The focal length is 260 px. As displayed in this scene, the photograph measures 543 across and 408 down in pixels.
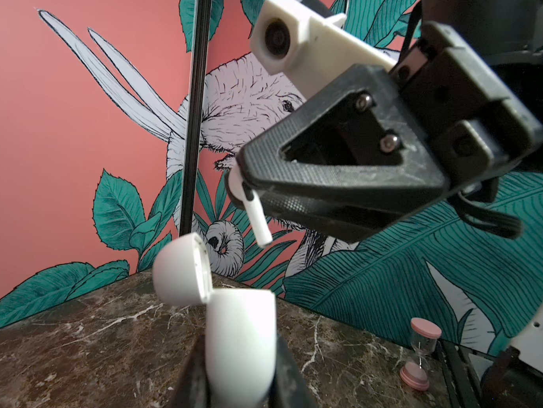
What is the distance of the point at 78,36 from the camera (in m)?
0.505

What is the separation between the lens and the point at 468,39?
167 millimetres

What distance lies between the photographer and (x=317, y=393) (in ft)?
1.449

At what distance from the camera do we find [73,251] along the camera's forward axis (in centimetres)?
56.6

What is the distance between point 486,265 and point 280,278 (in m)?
0.464

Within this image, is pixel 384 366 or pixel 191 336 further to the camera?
pixel 384 366

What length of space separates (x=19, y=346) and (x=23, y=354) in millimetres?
25

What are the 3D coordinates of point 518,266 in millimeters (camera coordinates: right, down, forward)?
(487, 115, 601)

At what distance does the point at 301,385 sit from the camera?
73 millimetres

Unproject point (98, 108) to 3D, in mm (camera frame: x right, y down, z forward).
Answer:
(-405, -208, 569)

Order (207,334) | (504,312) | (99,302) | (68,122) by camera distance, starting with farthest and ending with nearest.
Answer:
(504,312)
(99,302)
(68,122)
(207,334)

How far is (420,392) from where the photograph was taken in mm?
492

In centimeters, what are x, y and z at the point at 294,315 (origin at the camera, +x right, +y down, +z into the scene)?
(4.9, 24.4, 64.2)

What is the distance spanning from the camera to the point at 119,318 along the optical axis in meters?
0.510

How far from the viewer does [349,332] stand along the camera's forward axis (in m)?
0.621

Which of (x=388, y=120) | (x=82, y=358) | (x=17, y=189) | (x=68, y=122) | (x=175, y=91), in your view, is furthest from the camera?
(x=175, y=91)

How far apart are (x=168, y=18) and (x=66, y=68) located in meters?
0.337

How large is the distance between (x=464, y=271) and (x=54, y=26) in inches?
38.15

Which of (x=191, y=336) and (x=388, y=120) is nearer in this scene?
(x=388, y=120)

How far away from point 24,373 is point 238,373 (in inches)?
19.64

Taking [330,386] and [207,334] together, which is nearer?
[207,334]

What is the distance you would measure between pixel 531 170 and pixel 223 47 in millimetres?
806

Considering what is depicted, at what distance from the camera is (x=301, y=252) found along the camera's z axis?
76.3cm
